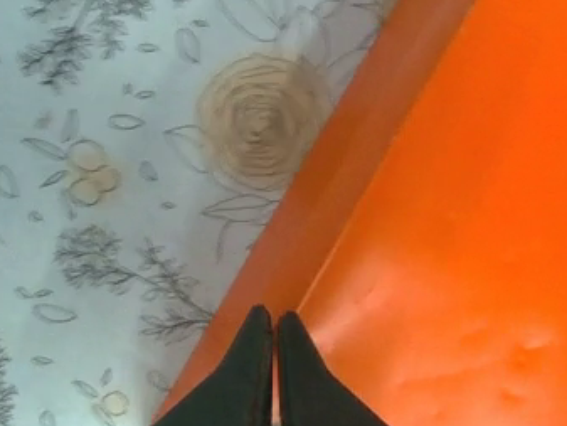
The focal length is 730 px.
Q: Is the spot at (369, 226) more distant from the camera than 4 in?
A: yes
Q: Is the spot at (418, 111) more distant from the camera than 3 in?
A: yes
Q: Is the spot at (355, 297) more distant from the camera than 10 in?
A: no
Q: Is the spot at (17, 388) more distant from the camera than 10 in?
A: no
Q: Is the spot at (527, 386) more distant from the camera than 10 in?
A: no
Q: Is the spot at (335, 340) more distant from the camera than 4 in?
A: yes
